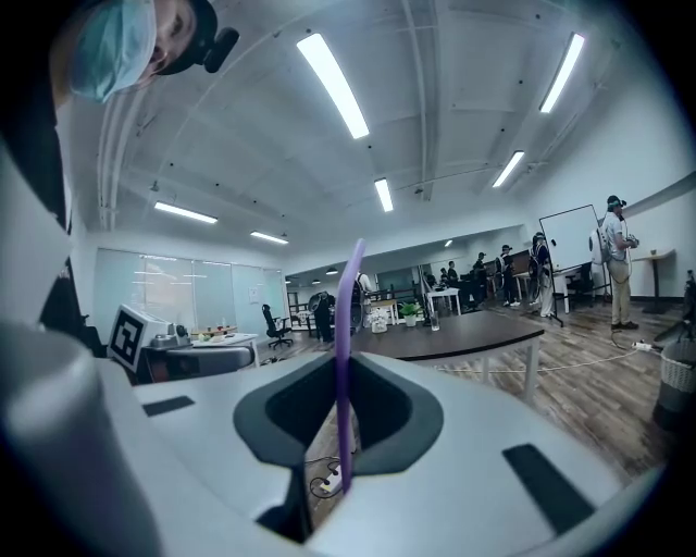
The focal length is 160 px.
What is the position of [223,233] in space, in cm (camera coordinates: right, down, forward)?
(-357.1, -122.5, 395.7)

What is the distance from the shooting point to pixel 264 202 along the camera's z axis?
3.81 meters

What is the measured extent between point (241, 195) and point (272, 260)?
8.470 feet

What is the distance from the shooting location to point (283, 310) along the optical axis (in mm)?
5412

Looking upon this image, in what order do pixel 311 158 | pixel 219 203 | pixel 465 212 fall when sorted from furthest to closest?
pixel 465 212
pixel 219 203
pixel 311 158

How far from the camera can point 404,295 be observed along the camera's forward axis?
5.23 m

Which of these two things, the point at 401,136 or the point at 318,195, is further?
the point at 318,195

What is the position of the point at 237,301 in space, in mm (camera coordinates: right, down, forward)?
(-3077, 714, 4032)

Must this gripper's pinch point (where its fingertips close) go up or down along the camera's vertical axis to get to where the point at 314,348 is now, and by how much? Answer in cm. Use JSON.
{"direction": "down", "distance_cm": 158.1}

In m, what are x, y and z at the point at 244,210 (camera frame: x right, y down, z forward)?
(-2.670, -1.682, 3.632)

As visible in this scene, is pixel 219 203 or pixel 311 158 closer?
pixel 311 158

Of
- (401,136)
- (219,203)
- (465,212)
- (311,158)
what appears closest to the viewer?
(401,136)

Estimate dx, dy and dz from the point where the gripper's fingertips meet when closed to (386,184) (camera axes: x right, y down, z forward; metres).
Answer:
(0.647, -1.598, 2.412)

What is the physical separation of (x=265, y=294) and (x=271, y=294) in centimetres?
21.6

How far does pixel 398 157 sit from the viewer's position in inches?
111.06

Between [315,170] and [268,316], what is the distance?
3549 millimetres

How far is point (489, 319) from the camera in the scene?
1.01m

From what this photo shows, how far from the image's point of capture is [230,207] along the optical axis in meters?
3.42

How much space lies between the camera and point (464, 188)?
3727 mm

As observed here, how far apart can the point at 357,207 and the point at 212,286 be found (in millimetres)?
4535

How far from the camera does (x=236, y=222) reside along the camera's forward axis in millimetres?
4163

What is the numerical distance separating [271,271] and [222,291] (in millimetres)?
1865

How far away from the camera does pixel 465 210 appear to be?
3832 mm

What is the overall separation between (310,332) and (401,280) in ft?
11.15

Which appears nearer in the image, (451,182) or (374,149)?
(374,149)

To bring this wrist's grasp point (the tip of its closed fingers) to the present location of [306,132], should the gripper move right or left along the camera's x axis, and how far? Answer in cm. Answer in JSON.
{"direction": "left", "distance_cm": 67.5}

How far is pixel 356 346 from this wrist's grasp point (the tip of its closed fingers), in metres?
1.05
